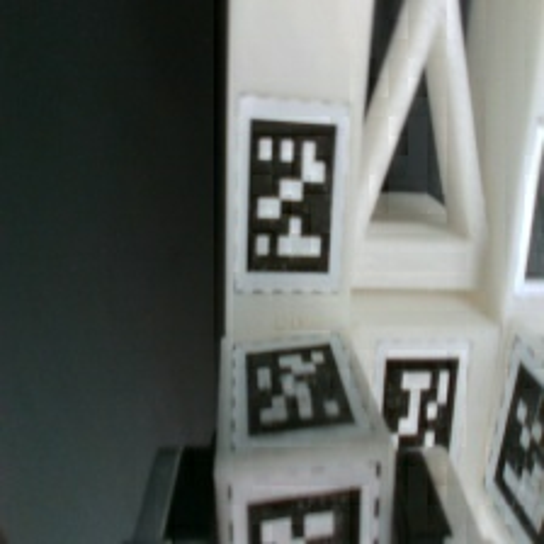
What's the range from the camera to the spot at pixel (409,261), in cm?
Estimated at 10 cm.
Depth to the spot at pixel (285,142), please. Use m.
That's 0.08 m.
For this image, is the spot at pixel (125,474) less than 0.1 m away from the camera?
No.
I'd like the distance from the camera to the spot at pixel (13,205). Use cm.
I'd estimate 18 cm.
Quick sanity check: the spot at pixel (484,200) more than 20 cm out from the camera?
No.
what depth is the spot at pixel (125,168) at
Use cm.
Maybe 18 cm.
